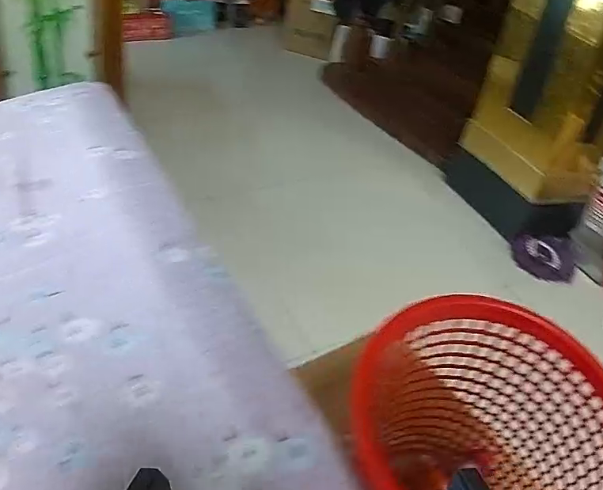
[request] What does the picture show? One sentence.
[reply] A blurry indoor view shows a table or bed-like surface covered in pale purple flowered cloth beside a red mesh basket, with a pale tiled floor and a gold and black structure beyond.
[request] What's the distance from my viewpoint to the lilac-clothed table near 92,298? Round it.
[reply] 0.3 meters or so.
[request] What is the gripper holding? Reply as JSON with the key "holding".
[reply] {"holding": null}
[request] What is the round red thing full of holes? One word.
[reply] Basket
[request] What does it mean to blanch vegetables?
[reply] Boil briefly, then cool in ice water
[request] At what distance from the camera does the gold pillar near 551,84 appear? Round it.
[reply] I'd estimate 1.6 meters.
